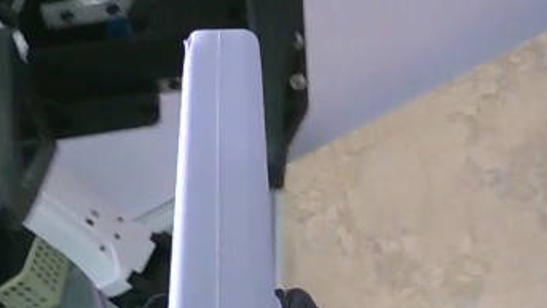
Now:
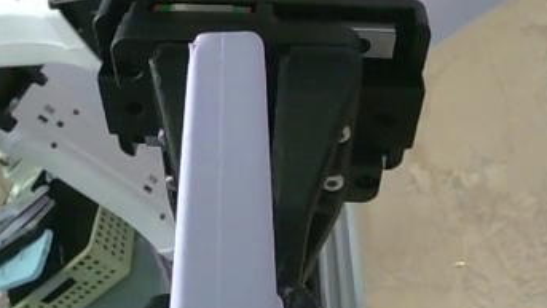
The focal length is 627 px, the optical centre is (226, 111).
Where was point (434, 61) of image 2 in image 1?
[371, 133]
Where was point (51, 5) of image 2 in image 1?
moved
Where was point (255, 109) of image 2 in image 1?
moved
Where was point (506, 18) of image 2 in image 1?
[436, 103]
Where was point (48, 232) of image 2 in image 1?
out of view
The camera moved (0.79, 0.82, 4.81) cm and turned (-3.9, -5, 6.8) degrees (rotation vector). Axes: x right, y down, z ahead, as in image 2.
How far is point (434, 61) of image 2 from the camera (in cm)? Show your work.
Match in image 1: (371, 133)
Lens distortion: small
Corrected for the turn = (371, 133) rotated by (3.9, 5, -6.8) degrees = (429, 69)
Shift in y = 69 − 61 = 8 px, too small to triangulate
Estimated depth ≈ 72.7 cm
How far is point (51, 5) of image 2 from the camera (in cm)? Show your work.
Match in image 1: it moved, so can't triangulate
Estimated depth ≈ 32.3 cm
